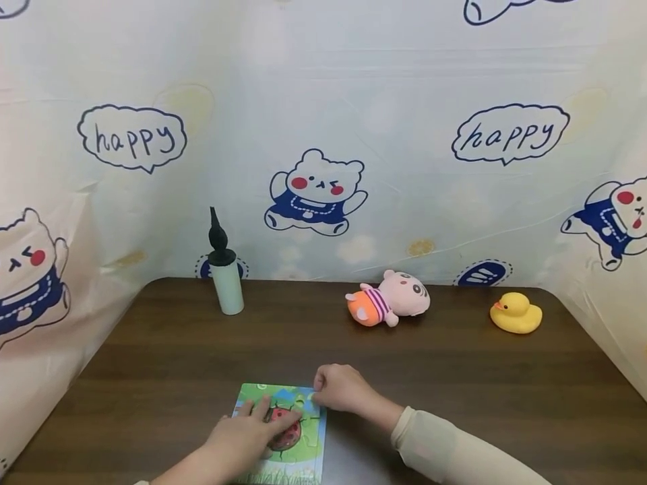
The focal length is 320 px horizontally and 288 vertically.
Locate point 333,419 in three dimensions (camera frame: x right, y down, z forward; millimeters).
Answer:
(16, 313, 506)

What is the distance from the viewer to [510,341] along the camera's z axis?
660 millimetres

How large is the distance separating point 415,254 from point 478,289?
0.843 feet

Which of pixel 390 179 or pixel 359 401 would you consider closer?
pixel 359 401

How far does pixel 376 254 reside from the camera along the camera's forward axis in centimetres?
72.3

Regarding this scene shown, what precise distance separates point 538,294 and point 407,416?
583 mm

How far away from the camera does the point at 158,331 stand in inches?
26.85

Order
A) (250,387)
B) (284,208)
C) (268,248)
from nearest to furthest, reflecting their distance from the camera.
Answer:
(250,387)
(284,208)
(268,248)

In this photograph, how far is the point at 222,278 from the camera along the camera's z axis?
647 mm

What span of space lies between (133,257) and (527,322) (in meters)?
0.868

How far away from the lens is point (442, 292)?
81.4 cm

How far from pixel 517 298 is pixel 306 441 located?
51.3 cm

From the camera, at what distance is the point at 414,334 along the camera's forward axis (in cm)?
67.1

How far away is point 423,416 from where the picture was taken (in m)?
0.395

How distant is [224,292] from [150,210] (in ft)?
0.760

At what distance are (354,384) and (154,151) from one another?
493 millimetres

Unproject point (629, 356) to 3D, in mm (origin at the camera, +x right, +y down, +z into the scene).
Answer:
(576, 238, 568)

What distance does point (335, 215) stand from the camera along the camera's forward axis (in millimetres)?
652

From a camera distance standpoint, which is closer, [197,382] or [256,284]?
[197,382]

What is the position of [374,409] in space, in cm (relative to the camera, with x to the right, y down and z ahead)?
(6.8, 24.5, 41.6)

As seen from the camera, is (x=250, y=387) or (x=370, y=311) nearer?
(x=250, y=387)

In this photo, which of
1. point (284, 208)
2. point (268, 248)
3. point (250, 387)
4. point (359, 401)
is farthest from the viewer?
point (268, 248)

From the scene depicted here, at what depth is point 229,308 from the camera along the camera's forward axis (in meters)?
0.693
